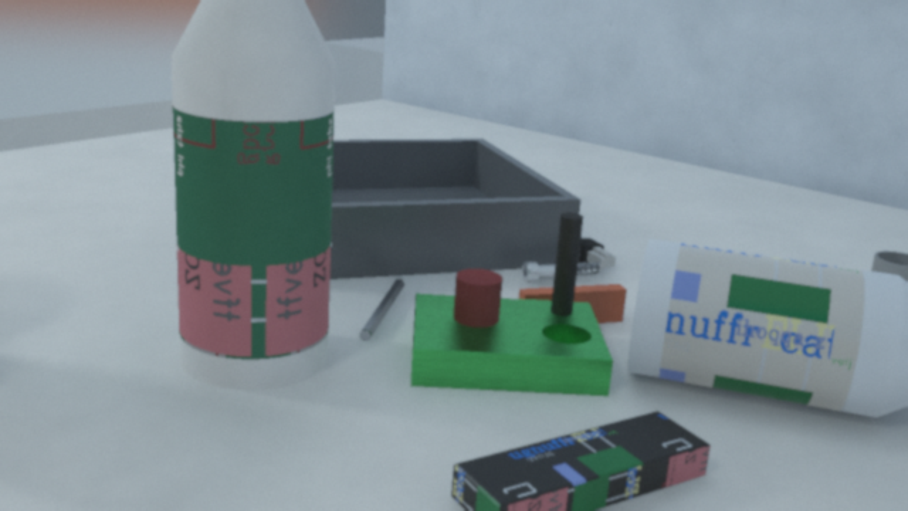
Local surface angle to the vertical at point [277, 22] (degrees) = 28
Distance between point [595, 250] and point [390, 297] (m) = 0.155
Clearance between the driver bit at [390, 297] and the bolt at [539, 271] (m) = 0.077
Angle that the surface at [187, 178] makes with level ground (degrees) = 90
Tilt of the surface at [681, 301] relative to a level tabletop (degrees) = 61
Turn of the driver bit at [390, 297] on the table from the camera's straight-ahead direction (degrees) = 9
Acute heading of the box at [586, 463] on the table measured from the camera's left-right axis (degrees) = 31
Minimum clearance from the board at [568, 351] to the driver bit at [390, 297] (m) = 0.016
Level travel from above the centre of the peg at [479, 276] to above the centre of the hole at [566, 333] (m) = 0.046
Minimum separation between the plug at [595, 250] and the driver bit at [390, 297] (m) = 0.129
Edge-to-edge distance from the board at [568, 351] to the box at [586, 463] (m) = 0.042
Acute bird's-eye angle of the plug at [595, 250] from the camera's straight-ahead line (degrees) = 28
